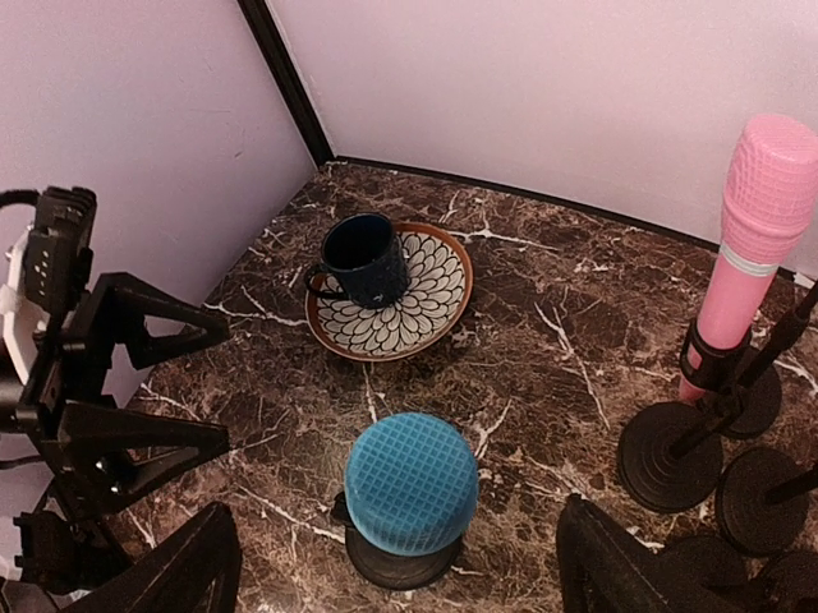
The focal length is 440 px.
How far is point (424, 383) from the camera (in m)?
0.472
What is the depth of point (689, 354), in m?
0.245
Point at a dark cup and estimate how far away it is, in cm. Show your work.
Position in the image: (359, 248)
Endpoints: (352, 301), (370, 213)
Span in pixels = sqrt((370 - 352)^2 + (301 - 213)^2) = 90 px
Physical span ≈ 10.6 cm
Depth = focal length * physical span / span in pixels = 440 * 10.6 / 90 = 51.8 cm
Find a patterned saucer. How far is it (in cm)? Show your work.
Position in the image: (399, 331)
Endpoints: (332, 350), (462, 245)
Span in pixels = sqrt((462 - 332)^2 + (350 - 245)^2) = 167 px
Physical span ≈ 19.8 cm
Depth = focal length * physical span / span in pixels = 440 * 19.8 / 167 = 52.2 cm
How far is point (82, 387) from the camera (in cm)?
18.4
